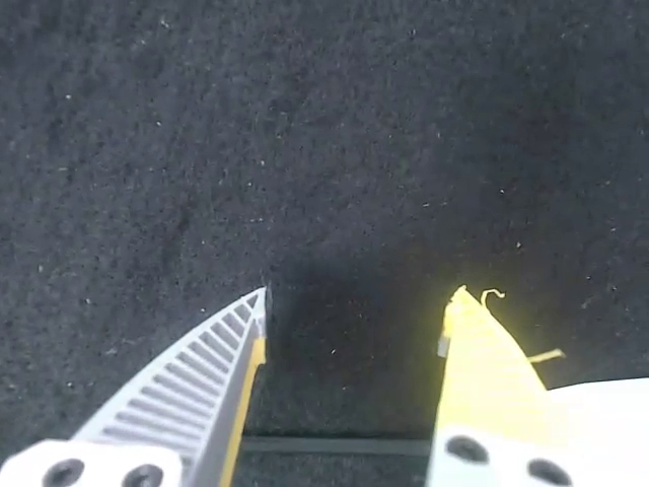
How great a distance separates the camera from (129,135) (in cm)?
13.4

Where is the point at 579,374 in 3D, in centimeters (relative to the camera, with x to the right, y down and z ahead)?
(8.4, 4.3, 14.7)

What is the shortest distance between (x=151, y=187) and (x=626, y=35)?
0.512 feet

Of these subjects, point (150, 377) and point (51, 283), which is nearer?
point (150, 377)

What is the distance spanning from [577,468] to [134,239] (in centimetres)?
11.8

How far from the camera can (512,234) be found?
14.5cm

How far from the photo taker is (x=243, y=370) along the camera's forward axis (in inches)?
4.00

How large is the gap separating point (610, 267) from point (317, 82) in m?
0.109

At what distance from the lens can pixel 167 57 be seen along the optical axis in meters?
0.135

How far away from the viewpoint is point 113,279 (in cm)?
13.4

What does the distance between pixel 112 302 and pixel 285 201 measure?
58mm

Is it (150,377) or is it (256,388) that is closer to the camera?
(150,377)

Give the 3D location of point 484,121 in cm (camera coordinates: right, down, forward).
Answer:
(5.3, -3.6, 14.4)

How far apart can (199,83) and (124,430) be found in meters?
0.096

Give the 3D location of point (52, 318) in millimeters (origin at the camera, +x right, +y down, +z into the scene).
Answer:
(-75, 23, 133)

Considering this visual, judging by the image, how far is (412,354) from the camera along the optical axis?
142 millimetres

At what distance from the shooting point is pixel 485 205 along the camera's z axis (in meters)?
0.144

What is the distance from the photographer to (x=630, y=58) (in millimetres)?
147

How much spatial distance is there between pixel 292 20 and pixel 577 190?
4.04 inches

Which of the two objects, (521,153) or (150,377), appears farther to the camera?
(521,153)

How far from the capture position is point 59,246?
133mm
